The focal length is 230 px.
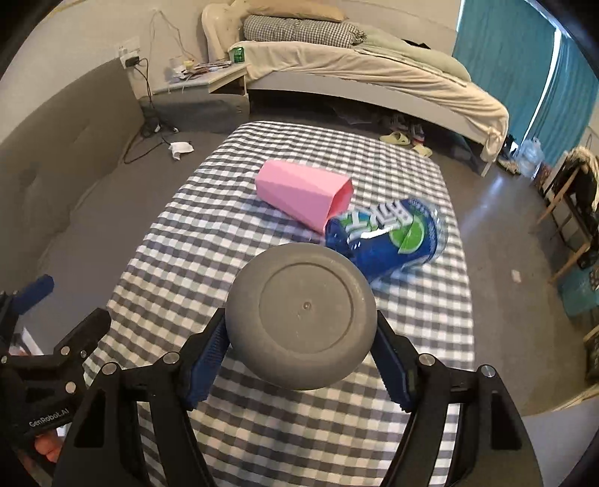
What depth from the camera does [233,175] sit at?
304 mm

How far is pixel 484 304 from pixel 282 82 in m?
1.683

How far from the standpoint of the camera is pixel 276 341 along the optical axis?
8.4cm

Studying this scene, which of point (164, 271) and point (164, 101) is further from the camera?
point (164, 101)

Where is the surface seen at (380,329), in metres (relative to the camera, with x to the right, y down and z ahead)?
(0.035, 0.034, 0.093)

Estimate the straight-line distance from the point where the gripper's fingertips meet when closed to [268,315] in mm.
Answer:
45

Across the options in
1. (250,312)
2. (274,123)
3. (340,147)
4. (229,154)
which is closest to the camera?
(250,312)

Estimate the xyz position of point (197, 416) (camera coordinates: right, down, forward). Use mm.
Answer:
(-85, 137, 142)

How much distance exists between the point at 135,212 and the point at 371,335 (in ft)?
2.273

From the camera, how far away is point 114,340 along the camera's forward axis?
16.7 centimetres

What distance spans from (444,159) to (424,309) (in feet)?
5.430

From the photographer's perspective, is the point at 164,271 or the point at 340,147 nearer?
the point at 164,271

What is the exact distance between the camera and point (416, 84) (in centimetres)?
100.6

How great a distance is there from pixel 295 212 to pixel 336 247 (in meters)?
0.064

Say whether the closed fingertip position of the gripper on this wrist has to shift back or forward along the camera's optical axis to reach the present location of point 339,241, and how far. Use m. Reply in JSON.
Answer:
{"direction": "forward", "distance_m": 0.057}

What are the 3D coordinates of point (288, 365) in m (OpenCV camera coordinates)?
(-0.004, 0.044, 0.081)

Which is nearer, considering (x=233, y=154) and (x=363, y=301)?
(x=363, y=301)

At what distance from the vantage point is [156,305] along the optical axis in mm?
195

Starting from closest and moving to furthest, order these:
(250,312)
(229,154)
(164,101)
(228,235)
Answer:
(250,312) → (228,235) → (229,154) → (164,101)

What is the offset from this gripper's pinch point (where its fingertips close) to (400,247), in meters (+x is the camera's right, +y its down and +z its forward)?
(0.083, -0.040, 0.050)

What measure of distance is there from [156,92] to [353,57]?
3.794ft

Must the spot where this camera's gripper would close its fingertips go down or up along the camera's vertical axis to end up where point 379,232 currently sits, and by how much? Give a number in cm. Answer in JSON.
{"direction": "up", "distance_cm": 5.2}

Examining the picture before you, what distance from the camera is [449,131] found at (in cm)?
151.3

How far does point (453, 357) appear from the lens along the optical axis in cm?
17.5

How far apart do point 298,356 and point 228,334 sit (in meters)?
0.032

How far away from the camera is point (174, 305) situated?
0.649 feet

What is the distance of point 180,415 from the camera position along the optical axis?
1.79 inches
